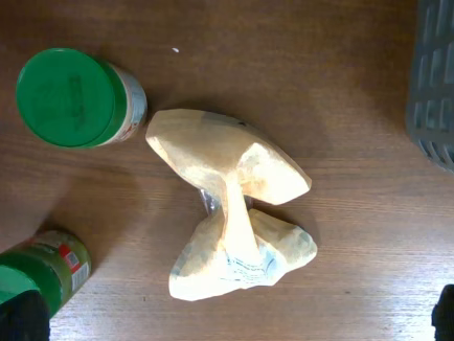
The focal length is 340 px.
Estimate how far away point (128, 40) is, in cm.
29.8
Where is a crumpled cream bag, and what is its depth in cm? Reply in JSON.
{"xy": [233, 204], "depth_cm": 25.6}
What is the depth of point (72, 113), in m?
0.23
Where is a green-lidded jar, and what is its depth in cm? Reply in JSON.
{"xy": [76, 99], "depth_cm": 22.7}
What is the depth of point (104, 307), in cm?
34.5
